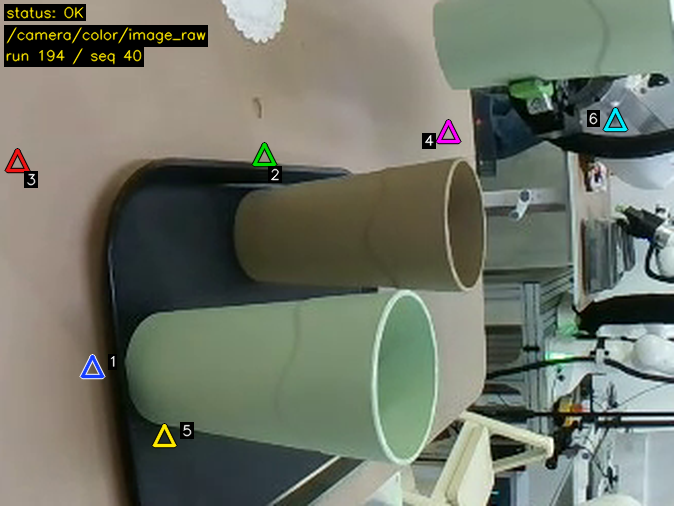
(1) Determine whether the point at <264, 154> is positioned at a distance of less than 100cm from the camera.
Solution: yes
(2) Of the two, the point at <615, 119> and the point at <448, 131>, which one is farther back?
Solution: The point at <448, 131> is farther.
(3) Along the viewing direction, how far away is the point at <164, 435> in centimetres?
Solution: Estimated at 42.3cm.
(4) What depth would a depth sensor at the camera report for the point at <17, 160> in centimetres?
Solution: 32.8cm or so.
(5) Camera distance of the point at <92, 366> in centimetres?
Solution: Looks like 37.5cm.
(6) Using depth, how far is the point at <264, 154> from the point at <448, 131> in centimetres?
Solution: I get 54.2cm.
